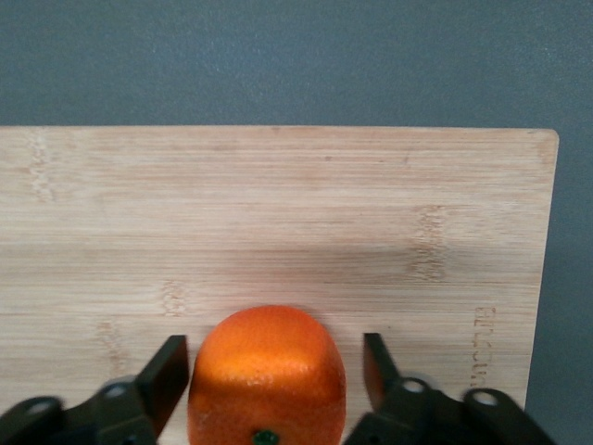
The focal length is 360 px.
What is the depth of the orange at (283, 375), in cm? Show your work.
Physical size ~ 6.0 cm
Opposite edges: (193, 375), (345, 375)
Size in pixels = 345 - 193 = 152 px
Depth = focal length * physical size / size in pixels = 360 * 6.0 / 152 = 14.2 cm
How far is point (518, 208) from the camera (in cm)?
16.6
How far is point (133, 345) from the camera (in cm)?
18.1
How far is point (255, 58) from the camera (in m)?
0.167
